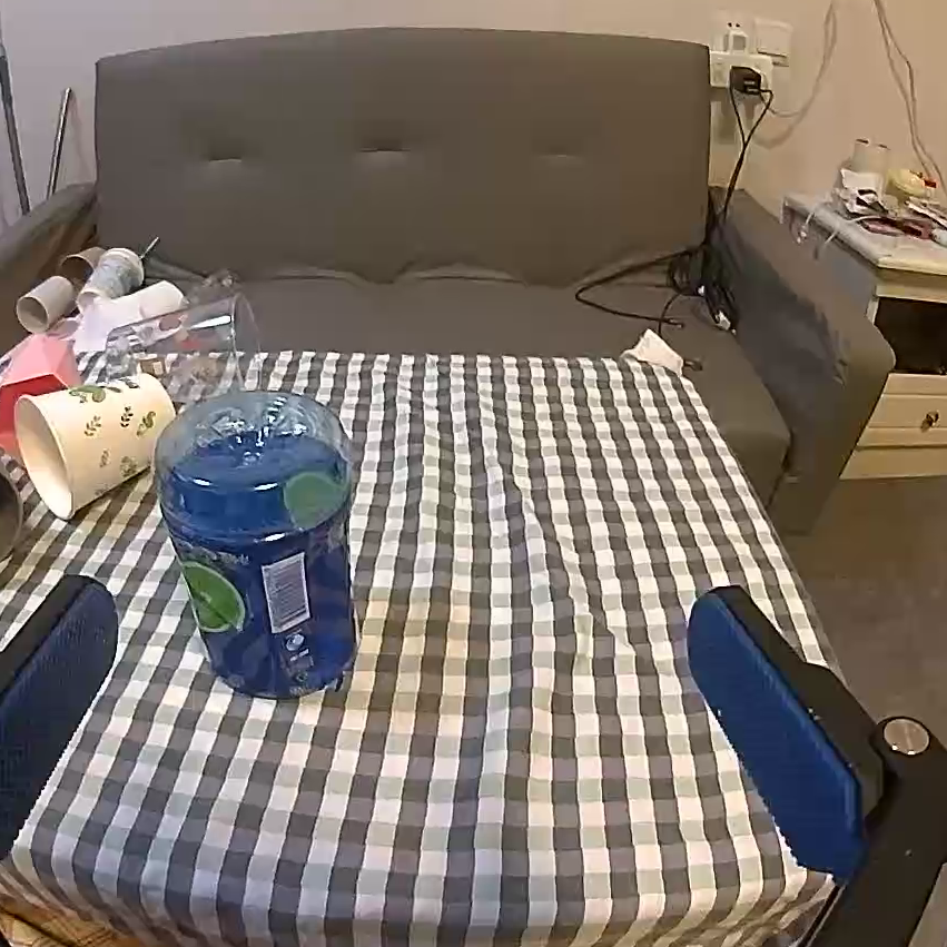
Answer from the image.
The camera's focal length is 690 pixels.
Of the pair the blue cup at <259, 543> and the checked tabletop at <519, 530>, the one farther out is the checked tabletop.
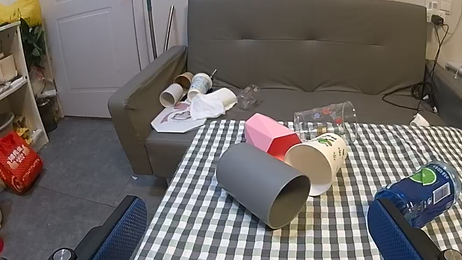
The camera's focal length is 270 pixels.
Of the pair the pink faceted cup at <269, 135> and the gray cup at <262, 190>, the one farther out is the pink faceted cup.
